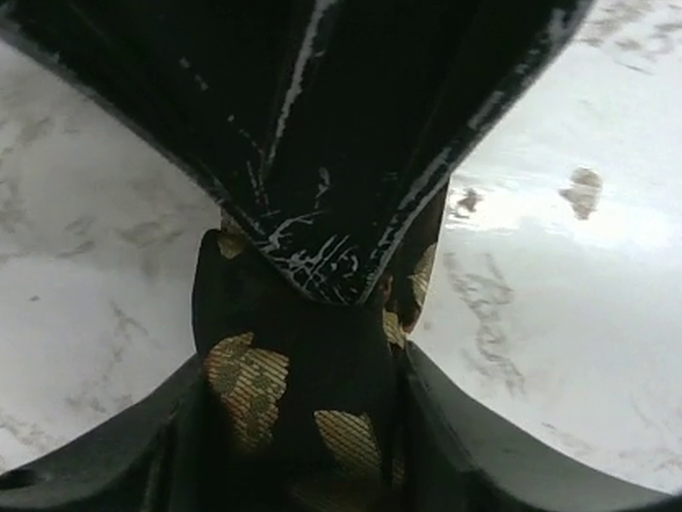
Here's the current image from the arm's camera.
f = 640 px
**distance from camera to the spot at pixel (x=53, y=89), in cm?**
From the lens, the spot at pixel (x=53, y=89) is about 13.3 centimetres away.

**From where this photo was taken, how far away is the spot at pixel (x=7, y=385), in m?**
In this image, the depth of the spot at pixel (x=7, y=385) is roughly 0.156 metres.

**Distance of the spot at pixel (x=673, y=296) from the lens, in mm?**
From the viewpoint of this photo, the spot at pixel (x=673, y=296) is 148 millimetres away.

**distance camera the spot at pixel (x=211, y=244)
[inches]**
The spot at pixel (x=211, y=244) has a depth from the camera of 4.9 inches.

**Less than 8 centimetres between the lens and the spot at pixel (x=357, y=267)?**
No.

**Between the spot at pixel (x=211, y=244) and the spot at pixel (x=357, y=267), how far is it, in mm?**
The segment joining the spot at pixel (x=357, y=267) and the spot at pixel (x=211, y=244) has a length of 30 millimetres.

